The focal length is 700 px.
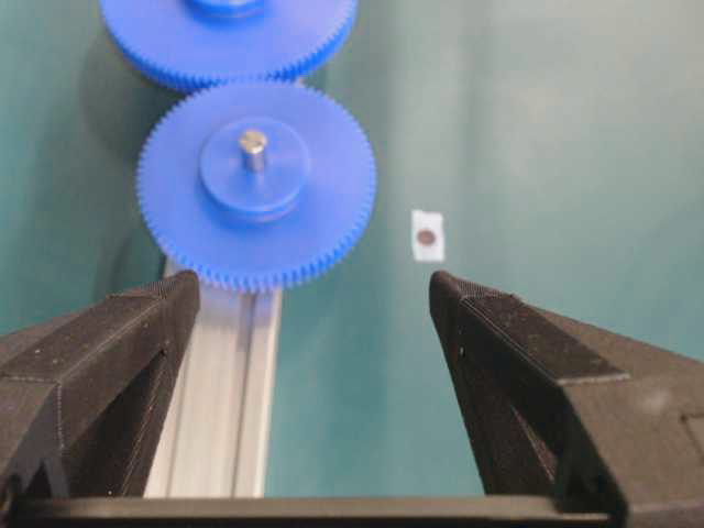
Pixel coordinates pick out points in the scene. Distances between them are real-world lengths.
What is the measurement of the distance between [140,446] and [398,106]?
1.186 feet

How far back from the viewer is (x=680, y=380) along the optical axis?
0.10 m

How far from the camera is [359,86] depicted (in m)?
0.46

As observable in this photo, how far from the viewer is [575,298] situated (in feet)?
1.31

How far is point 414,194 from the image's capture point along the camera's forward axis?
428 mm

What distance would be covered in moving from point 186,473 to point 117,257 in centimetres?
13.4

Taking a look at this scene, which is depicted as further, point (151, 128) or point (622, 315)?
point (151, 128)

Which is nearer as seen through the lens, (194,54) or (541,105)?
(194,54)

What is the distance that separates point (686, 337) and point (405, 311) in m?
0.16

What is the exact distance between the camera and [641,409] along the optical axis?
0.09 m

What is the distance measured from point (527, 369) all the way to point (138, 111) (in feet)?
1.29

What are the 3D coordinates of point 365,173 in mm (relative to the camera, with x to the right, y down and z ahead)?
(14, -46, 371)

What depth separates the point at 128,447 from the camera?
128 mm

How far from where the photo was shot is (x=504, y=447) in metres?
0.13

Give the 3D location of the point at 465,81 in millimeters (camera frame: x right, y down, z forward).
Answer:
(84, -119, 467)

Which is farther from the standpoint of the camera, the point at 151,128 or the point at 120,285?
the point at 151,128

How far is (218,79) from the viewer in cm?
40.0

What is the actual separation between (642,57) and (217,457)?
1.262 feet

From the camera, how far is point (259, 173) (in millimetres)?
356

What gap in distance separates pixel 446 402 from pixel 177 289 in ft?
0.83

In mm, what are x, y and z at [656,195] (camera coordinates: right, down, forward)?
(196, -40, 433)

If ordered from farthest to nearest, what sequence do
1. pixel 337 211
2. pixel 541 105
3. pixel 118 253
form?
pixel 541 105 > pixel 118 253 > pixel 337 211

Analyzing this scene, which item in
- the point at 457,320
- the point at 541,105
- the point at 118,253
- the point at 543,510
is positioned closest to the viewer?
the point at 543,510
